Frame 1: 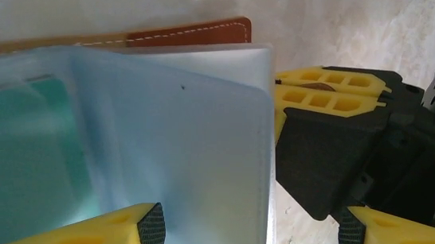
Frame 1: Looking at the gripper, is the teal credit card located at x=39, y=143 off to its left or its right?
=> left
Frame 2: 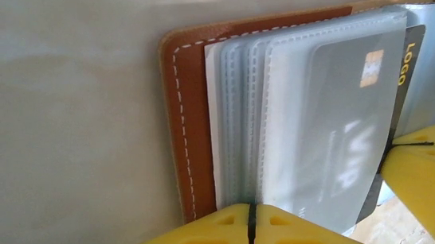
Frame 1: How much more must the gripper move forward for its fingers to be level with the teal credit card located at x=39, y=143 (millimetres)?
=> 6
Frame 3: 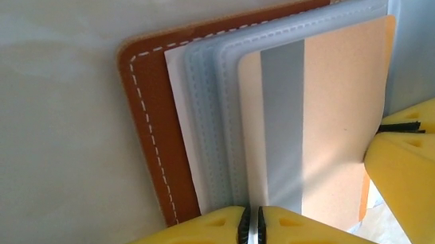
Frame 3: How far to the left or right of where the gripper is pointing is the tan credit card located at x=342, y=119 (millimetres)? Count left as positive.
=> -28
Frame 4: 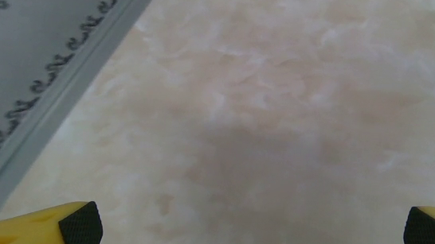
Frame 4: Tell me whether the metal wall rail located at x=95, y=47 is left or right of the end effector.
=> left
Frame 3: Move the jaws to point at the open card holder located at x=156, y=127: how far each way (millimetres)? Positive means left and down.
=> +21, -37
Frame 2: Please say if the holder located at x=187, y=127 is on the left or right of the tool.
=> left
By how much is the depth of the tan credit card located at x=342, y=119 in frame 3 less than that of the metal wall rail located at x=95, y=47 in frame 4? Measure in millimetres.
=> 195
